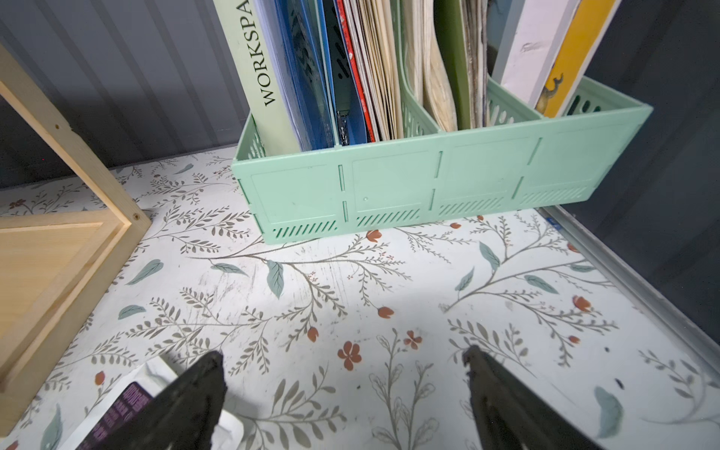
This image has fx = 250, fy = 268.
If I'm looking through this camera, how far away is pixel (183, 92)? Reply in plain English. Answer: Relative to the camera, pixel (183, 92) sits at a depth of 39.0 cm.
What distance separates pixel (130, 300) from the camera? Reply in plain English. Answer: From the lens, pixel (130, 300) is about 22.6 cm away.
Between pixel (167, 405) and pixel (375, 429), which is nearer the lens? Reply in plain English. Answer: Between pixel (375, 429) and pixel (167, 405), the one closer to the camera is pixel (167, 405).
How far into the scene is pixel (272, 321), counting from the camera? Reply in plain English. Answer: The camera is separated from pixel (272, 321) by 20.5 cm.
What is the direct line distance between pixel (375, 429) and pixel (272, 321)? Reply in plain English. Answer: The estimated distance from pixel (272, 321) to pixel (375, 429) is 10.3 cm.
